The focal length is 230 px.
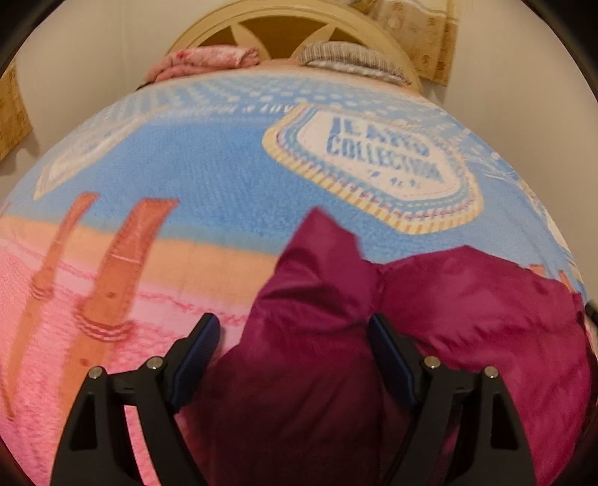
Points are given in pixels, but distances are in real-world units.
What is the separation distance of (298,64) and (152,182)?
47.06 inches

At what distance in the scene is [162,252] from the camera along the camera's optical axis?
0.150 metres

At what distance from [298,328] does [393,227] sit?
4.99 inches

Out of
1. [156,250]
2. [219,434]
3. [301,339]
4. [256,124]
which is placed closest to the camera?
[219,434]

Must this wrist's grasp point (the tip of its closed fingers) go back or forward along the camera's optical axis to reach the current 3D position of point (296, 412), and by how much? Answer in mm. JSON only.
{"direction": "back", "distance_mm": 41}

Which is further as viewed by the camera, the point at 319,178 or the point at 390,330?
the point at 319,178

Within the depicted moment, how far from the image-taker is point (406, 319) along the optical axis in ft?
0.362

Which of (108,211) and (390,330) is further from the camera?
(108,211)

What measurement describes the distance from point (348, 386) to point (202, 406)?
74 mm

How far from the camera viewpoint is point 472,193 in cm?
24.4

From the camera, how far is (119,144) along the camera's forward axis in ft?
0.887

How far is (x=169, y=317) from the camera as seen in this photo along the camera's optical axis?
120 millimetres

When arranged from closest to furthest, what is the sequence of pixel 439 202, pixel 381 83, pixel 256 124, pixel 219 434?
pixel 219 434, pixel 439 202, pixel 256 124, pixel 381 83

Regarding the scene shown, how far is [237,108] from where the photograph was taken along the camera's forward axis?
35.1 cm

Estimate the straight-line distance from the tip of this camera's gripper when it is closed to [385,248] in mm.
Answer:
93

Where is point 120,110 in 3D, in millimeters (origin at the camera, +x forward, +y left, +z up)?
(458, 543, 455)

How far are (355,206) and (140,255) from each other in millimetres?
186

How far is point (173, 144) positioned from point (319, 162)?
0.201m

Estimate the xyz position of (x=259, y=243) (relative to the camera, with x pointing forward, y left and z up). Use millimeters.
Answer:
(161, 23, 8)

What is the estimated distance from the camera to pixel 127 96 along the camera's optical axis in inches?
24.43

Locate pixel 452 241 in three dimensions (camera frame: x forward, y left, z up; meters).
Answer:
(0.182, -0.155, 0.013)

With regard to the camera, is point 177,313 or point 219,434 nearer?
point 219,434

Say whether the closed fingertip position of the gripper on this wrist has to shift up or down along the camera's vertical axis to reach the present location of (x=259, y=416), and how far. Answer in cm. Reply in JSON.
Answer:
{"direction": "down", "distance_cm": 4.1}

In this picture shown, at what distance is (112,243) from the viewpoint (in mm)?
151

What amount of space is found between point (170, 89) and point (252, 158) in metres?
0.663

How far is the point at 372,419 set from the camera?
0.281ft

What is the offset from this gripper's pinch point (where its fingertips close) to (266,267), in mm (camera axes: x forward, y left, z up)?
(18, 17, 27)
